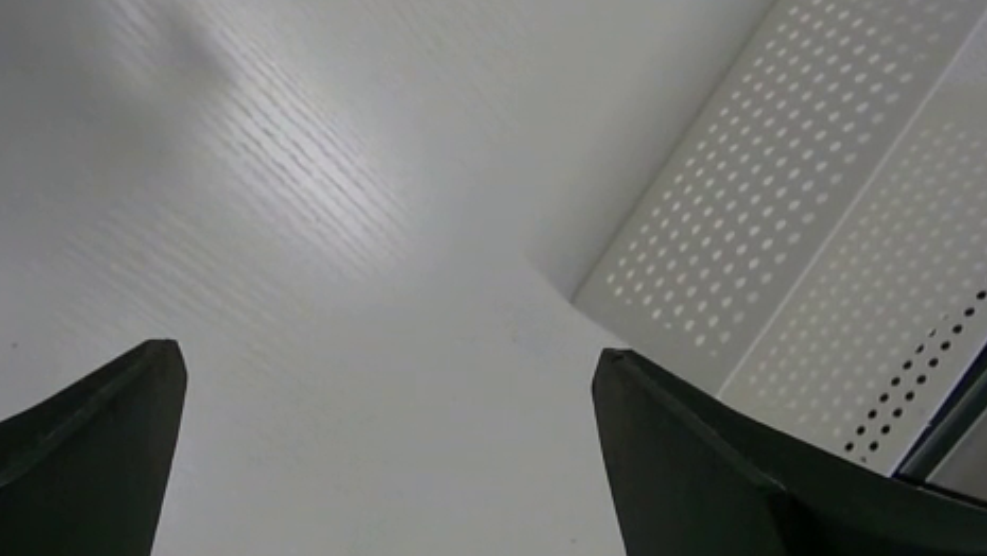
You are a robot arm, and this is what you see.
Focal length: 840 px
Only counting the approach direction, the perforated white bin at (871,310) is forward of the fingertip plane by 6 inches.
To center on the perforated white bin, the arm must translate right.
